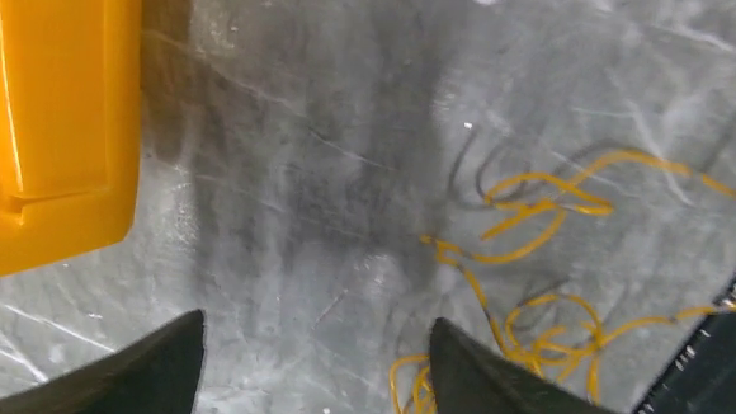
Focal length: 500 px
The distance separating the yellow plastic bin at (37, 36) from the fingertips is 0.10 m.
To line the gripper up with the yellow coil, it needs to move 0.08 m to the right.
Along where the gripper points, the separation between its tips and the yellow coil is 0.01 m.
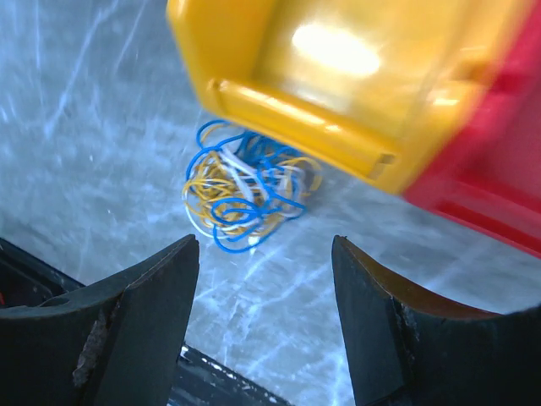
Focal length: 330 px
The distance separating the yellow plastic bin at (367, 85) from the fingertips is 0.11 m.
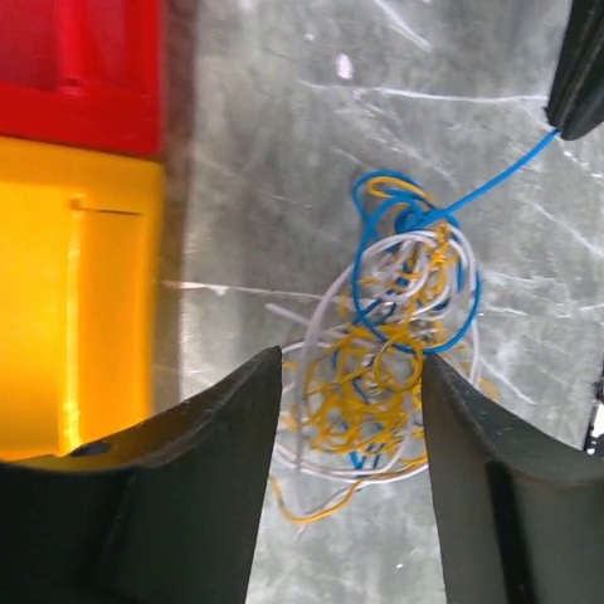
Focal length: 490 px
The distance separating the red bin at (66, 72) from the fingertips is 0.11 m.
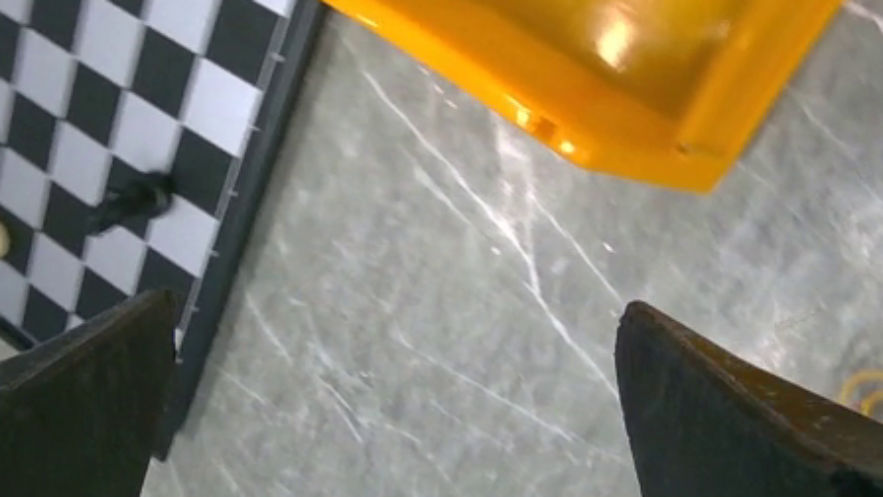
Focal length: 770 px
The distance separating the chessboard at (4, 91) from the fingertips is 0.36 m.
